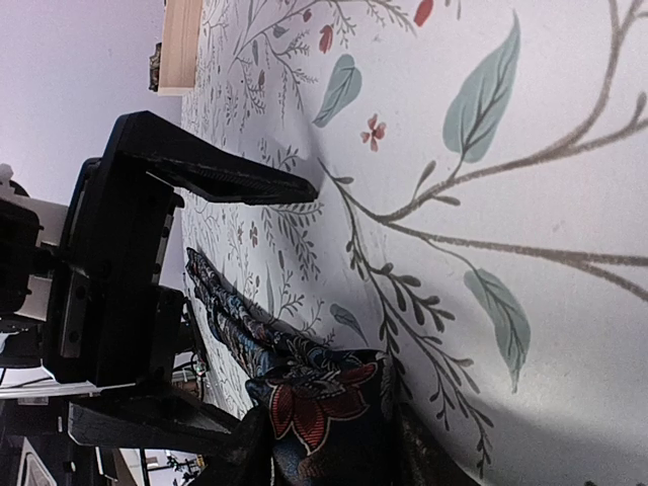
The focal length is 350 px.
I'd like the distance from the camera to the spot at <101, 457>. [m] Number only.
0.771
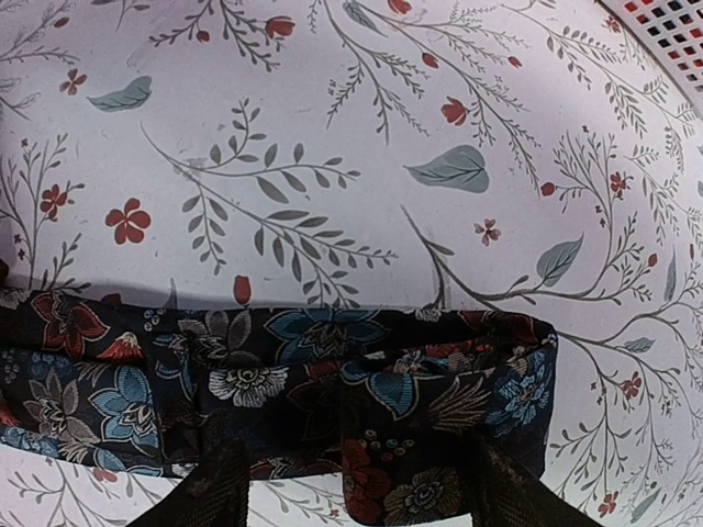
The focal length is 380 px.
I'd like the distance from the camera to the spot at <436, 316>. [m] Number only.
0.129
